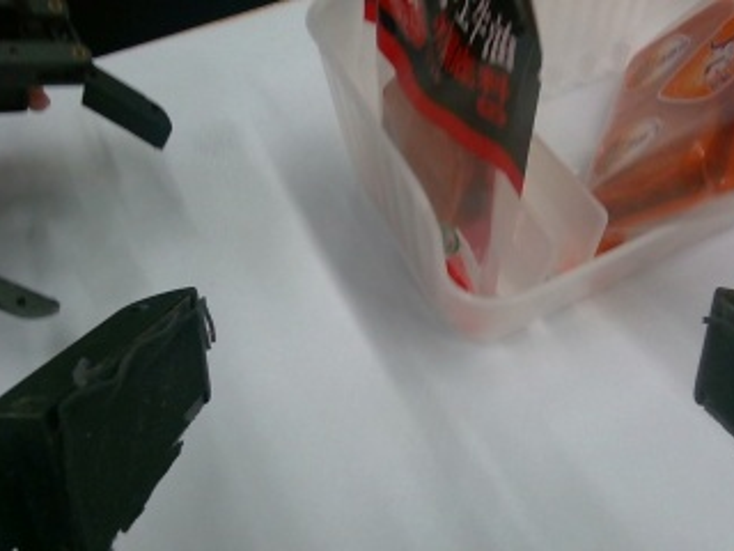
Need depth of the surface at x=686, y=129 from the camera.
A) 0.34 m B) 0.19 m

B) 0.19 m

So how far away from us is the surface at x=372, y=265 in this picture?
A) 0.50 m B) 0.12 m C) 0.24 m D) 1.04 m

C) 0.24 m

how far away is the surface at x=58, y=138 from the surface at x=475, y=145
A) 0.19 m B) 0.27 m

B) 0.27 m

